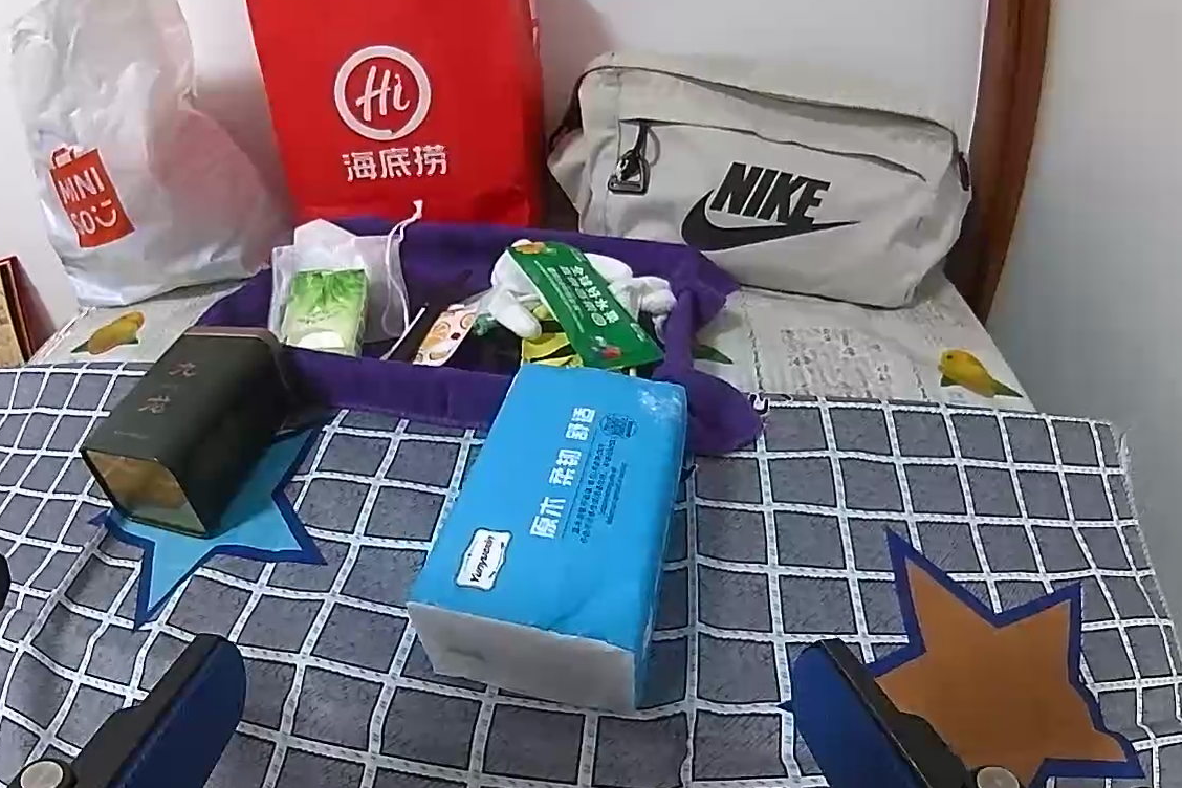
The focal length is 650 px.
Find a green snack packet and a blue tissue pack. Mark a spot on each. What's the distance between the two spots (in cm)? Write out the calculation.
Green snack packet: at (323, 302), depth ~ 42.5 cm
Blue tissue pack: at (538, 582), depth ~ 23.3 cm
Gap across the image ~ 20.9 cm
Depth gap = 42.5 - 23.3 = 19.2 cm
Straight-line distance = sqrt(gap across the image**2 + depth gap**2) = sqrt(20.9**2 + 19.2**2) = 28.4 cm
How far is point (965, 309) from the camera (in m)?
0.475
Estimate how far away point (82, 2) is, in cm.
32.9
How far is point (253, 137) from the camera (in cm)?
60.2
